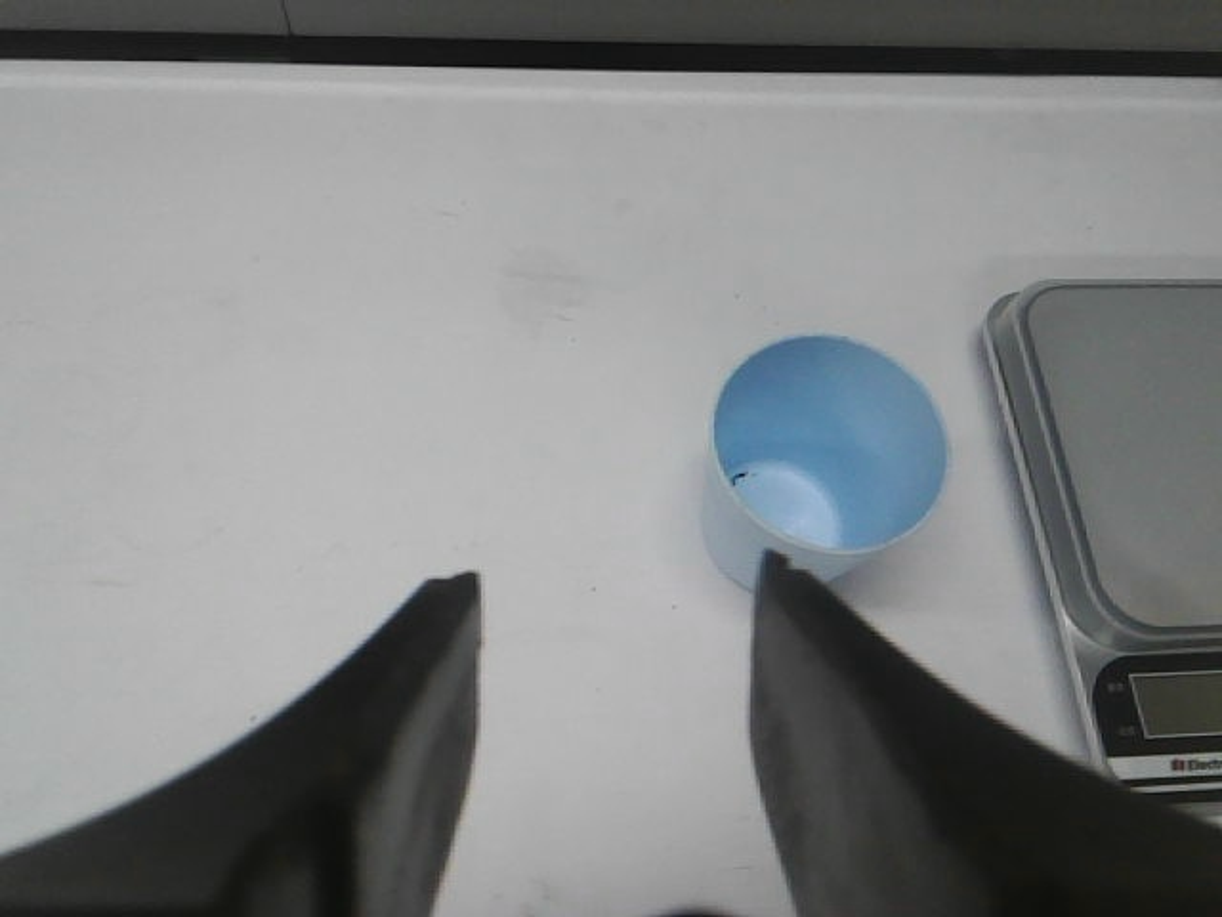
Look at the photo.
Side to side, the width of the cup at pixel (829, 453) is about 7.7 cm.
The camera is separated from the scale at pixel (1104, 367) by 36.5 cm.
